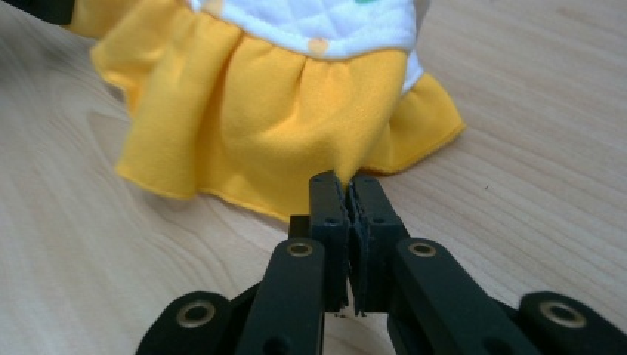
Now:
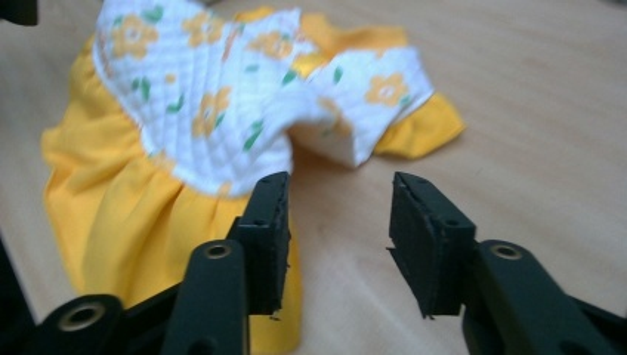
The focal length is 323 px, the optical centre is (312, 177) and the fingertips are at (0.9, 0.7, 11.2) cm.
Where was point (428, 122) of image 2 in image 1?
[412, 118]
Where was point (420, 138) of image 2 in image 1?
[402, 142]
